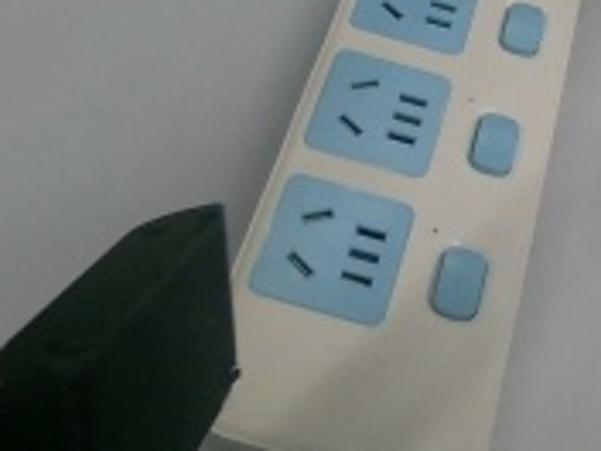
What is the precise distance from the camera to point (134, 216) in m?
0.227

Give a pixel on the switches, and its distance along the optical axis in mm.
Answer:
(493, 145), 197 mm

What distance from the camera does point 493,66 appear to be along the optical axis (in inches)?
8.23

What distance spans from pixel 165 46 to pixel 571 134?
13.6 cm

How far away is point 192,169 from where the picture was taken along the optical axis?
0.232m

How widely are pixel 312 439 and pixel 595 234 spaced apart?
110 millimetres

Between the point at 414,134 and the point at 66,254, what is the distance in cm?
10.3

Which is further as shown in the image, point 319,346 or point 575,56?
point 575,56

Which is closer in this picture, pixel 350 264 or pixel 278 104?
pixel 350 264

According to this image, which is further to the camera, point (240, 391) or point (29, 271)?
point (29, 271)

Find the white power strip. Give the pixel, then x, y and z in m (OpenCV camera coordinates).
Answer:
(404, 213), at (0.027, -0.003, 0.191)

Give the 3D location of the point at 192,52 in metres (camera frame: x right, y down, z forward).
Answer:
(-0.034, -0.056, 0.249)

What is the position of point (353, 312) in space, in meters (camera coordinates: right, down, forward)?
(0.013, 0.021, 0.182)

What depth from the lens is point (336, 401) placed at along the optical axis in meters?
0.174

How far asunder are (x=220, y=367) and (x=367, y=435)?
0.272ft

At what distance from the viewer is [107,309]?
79 mm

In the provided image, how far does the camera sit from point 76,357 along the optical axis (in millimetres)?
71

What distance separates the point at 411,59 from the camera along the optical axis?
0.210 metres

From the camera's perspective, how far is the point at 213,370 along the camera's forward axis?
95 millimetres
